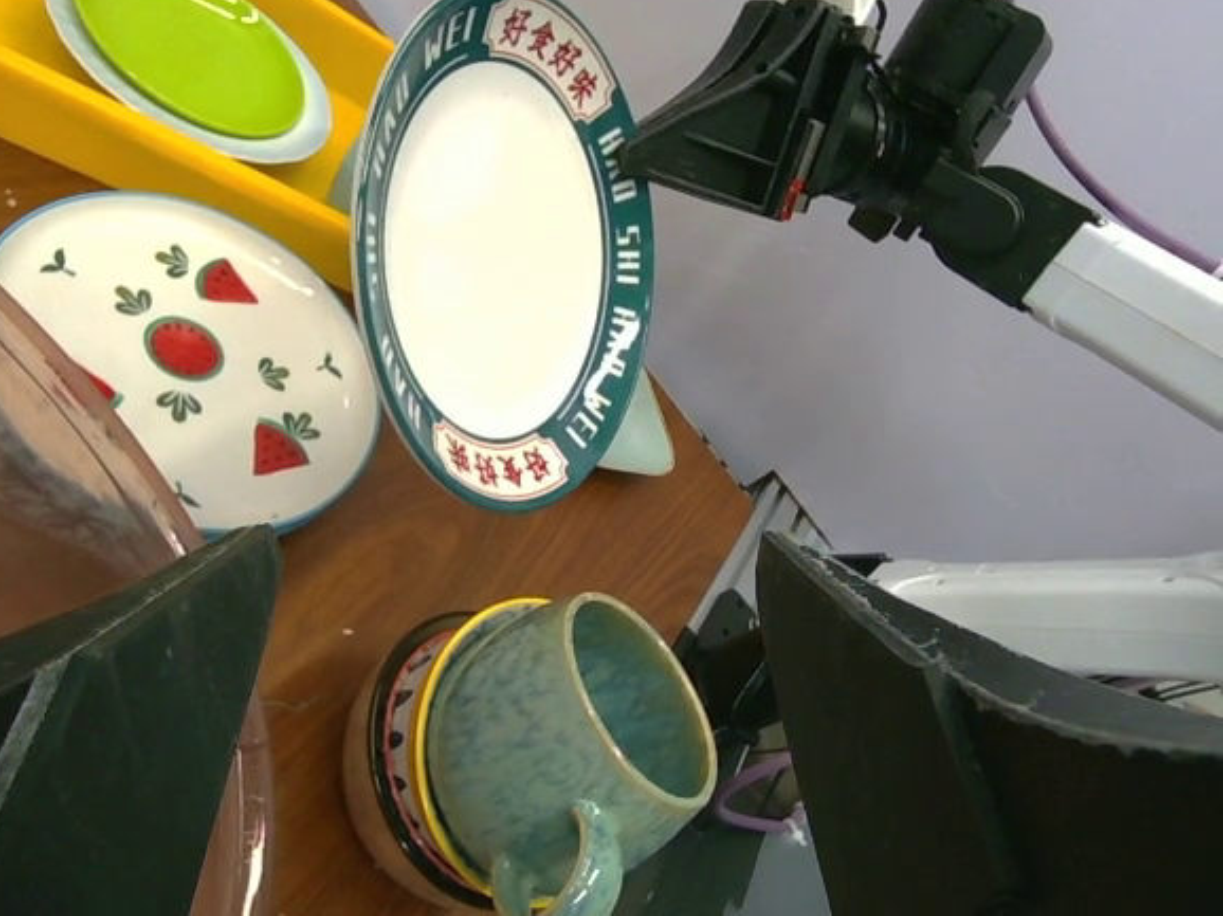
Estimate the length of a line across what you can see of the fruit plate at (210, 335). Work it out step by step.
Real size: about 20.4 cm
Opposite edges: (87, 194), (337, 496)
Size in the image = sqrt((337 - 87)^2 + (496 - 194)^2) = 392 px
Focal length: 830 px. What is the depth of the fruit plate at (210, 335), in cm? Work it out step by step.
Distance from the camera = focal length * real size / size in the image = 830 * 20.4 / 392 = 43.2 cm
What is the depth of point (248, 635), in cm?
13.4
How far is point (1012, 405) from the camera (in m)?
0.721
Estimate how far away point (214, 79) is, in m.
0.529
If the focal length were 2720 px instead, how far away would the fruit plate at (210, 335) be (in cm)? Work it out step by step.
Distance from the camera = focal length * real size / size in the image = 2720 * 20.4 / 392 = 141.6 cm
